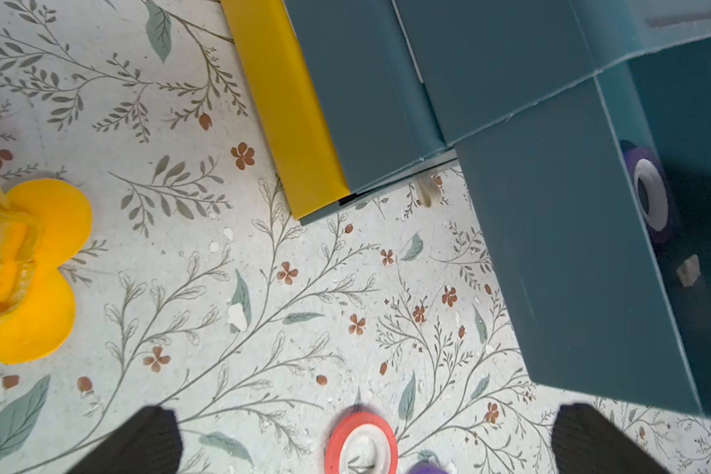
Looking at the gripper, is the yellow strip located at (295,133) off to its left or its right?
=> left
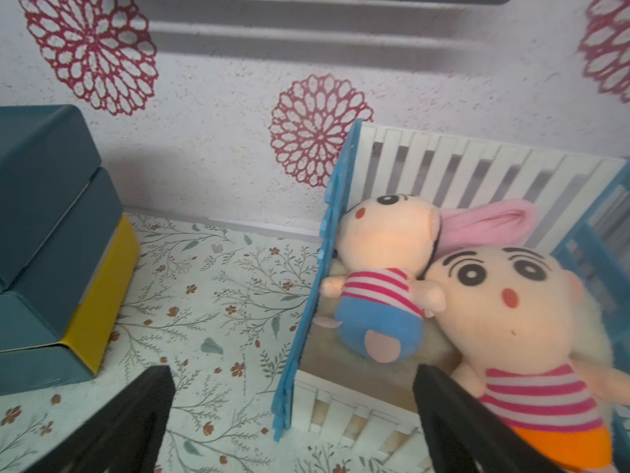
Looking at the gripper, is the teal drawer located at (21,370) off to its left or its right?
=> left
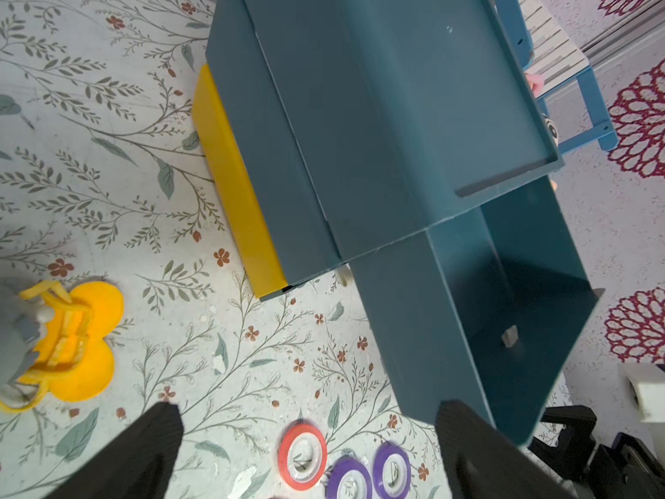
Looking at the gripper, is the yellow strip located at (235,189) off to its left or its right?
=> left
